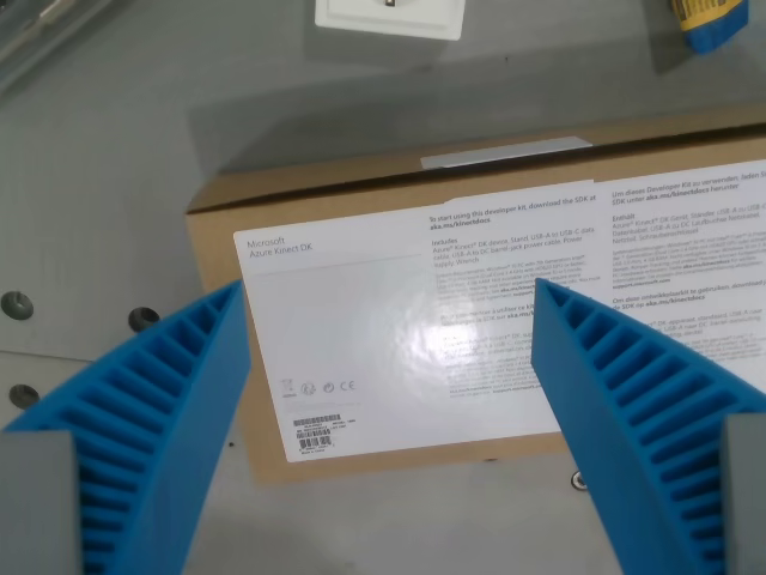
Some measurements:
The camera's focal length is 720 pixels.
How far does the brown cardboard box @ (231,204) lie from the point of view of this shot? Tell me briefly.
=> Close to 0.321 metres.
